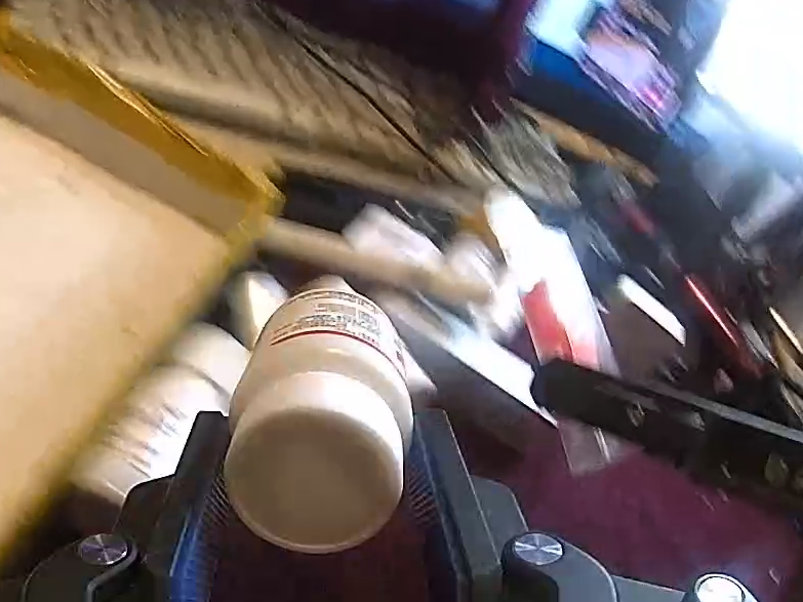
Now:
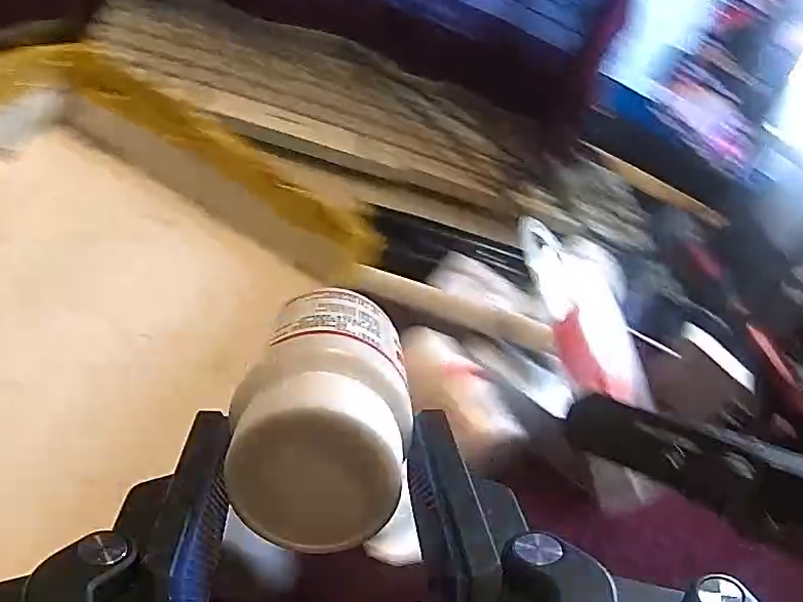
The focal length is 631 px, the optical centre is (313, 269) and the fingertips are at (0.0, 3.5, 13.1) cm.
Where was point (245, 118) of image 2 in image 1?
[159, 82]
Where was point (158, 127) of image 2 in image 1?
[71, 95]
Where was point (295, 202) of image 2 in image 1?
[208, 164]
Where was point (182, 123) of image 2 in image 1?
[95, 90]
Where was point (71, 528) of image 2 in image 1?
out of view
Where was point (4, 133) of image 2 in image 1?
out of view
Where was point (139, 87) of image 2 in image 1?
[54, 56]
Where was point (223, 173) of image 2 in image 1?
[135, 139]
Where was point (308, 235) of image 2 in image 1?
[218, 196]
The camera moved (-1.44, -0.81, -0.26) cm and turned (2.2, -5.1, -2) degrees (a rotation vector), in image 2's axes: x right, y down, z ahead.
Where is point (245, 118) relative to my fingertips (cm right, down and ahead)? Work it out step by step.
Same point in image 1: (159, 82)
Lens distortion: too large to triangulate
Depth ≈ 35.3 cm
Right of the camera ≈ -3.9 cm
Down from the camera ≈ -8.7 cm
From the fingertips = (right, down, depth) - fingertips = (-3.9, -8.7, 35.3) - (0.0, 3.5, 13.1) = (-3.9, -12.2, 22.2) cm
Between the fingers? no
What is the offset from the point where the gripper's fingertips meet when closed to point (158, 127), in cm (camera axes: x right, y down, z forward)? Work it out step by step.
Same point in image 1: (71, 95)
Lens distortion: too large to triangulate
Depth ≈ 29.9 cm
Right of the camera ≈ -7.7 cm
Down from the camera ≈ -7.0 cm
From the fingertips = (right, down, depth) - fingertips = (-7.7, -7.0, 29.9) - (0.0, 3.5, 13.1) = (-7.7, -10.5, 16.8) cm
Between the fingers? no
